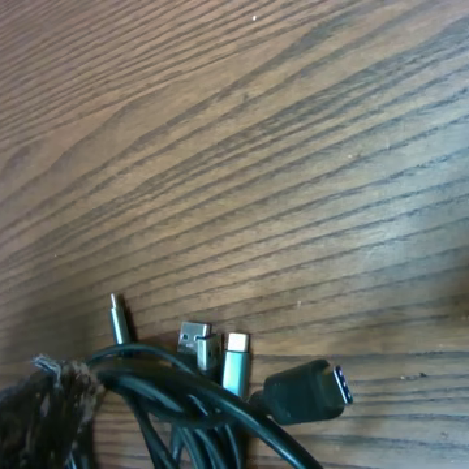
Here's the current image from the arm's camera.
What's the z-distance of the black plug located at (305, 395) from the camera in cm? Leave out the unit.
Answer: 9.5
Gripper needs to face the black plug located at (305, 395). What's the shift across and up/down in cm?
Answer: right by 0.2 / down by 0.2
